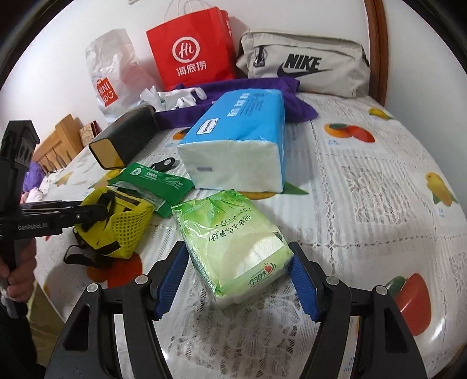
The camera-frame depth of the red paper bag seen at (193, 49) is 36.2 centimeters.
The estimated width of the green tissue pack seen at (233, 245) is 5.5 centimeters.
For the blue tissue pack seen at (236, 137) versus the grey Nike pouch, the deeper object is the grey Nike pouch.
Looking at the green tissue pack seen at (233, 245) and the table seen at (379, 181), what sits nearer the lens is the green tissue pack.
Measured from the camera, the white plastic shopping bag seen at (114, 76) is 34.2 centimeters away.
